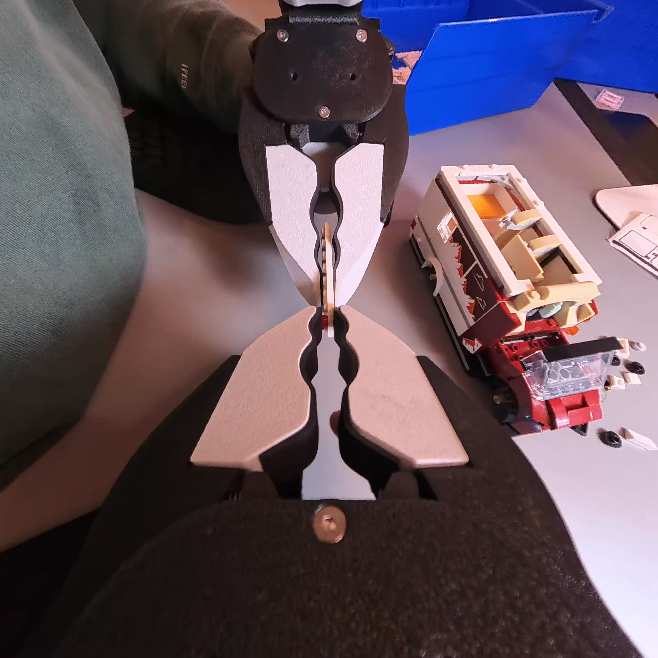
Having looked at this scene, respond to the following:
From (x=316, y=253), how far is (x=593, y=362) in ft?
0.574

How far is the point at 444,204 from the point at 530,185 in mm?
205

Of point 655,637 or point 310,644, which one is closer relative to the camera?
point 310,644

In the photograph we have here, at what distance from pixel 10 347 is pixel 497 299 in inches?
9.56

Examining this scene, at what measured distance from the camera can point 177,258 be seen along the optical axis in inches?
8.81

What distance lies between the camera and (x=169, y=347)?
190 mm

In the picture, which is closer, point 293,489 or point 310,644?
point 310,644

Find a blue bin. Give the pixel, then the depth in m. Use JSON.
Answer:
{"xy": [501, 68], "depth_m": 0.314}

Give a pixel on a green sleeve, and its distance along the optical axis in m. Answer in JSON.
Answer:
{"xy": [51, 176], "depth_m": 0.138}

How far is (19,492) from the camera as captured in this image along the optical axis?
0.145 meters

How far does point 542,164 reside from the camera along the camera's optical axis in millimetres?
347

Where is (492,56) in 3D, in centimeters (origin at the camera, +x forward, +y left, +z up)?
(29.3, -17.3, 28.8)

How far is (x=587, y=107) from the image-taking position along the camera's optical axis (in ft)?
1.425

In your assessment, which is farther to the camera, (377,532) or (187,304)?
(187,304)

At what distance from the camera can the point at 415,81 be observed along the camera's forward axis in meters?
0.275

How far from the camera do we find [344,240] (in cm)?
15.3

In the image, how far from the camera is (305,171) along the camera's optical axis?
0.493 feet

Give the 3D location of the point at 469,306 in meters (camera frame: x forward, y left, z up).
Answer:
(0.192, -0.097, 0.016)

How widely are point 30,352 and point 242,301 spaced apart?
114 mm
